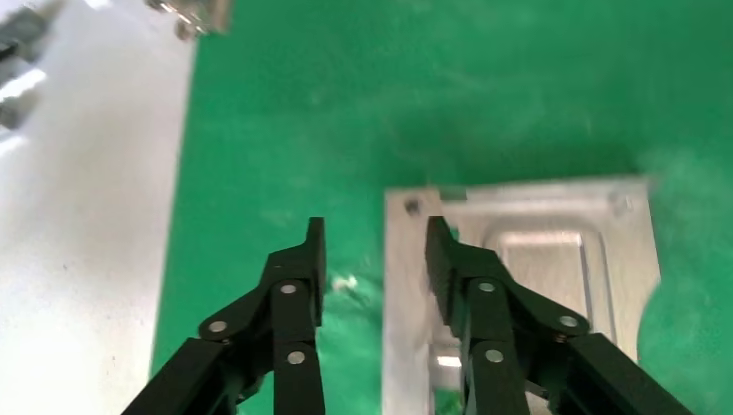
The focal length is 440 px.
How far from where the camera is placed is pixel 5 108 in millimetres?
454

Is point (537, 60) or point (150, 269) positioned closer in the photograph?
point (537, 60)

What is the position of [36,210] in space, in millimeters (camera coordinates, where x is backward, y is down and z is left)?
(-396, 3, 314)

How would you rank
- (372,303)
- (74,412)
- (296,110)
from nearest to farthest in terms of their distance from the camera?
1. (372,303)
2. (296,110)
3. (74,412)

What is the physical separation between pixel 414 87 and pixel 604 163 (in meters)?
0.102

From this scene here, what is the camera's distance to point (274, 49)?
274mm

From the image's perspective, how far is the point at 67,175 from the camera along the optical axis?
0.400 metres

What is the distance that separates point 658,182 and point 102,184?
0.416 metres

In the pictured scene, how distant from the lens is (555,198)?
0.202 m

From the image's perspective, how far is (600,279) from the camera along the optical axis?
0.614 ft

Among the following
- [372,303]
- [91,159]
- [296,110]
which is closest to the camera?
[372,303]

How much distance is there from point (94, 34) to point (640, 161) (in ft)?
1.708

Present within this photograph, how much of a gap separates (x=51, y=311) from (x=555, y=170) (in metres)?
0.405

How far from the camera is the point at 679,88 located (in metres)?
0.211

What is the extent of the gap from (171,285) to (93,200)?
206 mm

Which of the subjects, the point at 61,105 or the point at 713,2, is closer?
the point at 713,2

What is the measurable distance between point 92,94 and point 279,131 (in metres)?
0.295

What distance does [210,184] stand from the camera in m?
0.253

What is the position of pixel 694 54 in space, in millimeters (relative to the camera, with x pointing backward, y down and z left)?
(-215, -73, -155)

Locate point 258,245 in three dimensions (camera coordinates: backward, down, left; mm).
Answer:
(-233, 21, 59)

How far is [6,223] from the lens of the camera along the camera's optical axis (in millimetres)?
401

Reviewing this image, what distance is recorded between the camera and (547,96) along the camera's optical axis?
224mm

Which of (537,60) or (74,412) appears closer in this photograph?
(537,60)
